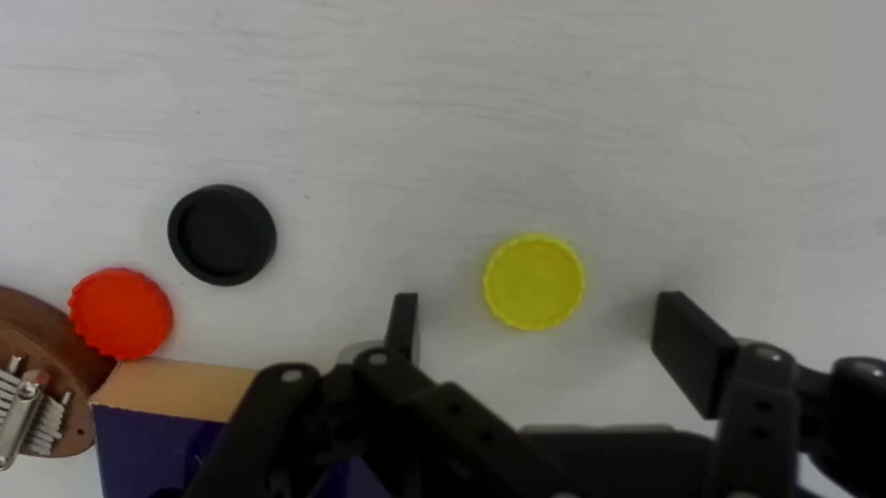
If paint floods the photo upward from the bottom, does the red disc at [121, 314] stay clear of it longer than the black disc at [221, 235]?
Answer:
no
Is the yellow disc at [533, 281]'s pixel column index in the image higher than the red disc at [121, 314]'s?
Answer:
yes
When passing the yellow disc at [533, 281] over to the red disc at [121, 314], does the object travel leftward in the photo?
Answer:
yes
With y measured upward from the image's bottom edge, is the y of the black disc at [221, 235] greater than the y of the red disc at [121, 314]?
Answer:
yes
